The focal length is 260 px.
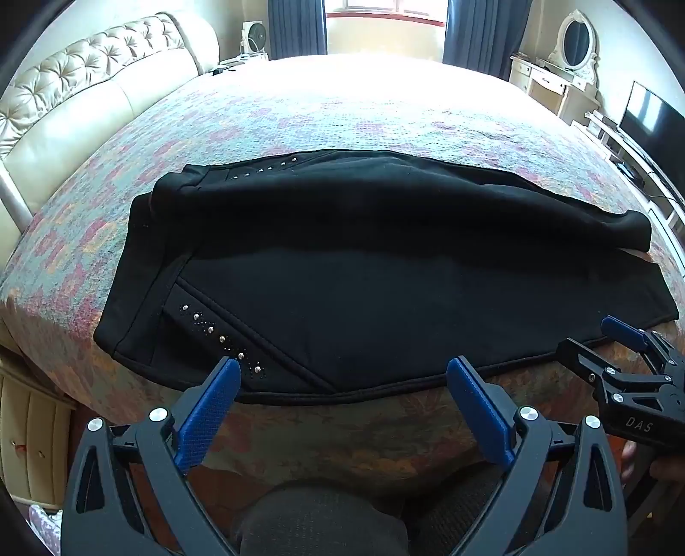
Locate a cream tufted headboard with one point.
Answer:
(86, 85)

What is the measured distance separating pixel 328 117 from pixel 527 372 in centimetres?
58.0

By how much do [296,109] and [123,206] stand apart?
0.45 m

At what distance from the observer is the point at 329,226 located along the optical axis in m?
0.28

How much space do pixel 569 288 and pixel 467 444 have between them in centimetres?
23.4

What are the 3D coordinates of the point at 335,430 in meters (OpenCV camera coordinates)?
(-0.007, 0.119, 0.196)

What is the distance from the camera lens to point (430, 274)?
0.25m

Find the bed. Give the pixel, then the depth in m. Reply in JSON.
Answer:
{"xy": [343, 110], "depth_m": 0.519}

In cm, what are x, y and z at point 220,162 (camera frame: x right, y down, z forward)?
(-22.6, -22.9, 40.8)

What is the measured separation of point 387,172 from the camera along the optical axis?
277mm

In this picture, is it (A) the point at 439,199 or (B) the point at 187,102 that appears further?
(B) the point at 187,102

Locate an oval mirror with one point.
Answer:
(573, 46)

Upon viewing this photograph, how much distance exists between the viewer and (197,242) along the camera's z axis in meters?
0.28

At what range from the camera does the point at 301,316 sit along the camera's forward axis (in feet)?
0.77

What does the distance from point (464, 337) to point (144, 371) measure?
1.054 feet

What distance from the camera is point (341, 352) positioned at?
216 millimetres

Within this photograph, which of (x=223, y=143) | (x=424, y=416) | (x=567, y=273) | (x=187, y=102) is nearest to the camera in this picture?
(x=424, y=416)

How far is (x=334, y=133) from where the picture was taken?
0.44 m

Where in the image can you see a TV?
(655, 119)

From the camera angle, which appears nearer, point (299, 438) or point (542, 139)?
point (299, 438)

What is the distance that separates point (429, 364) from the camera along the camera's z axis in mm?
208
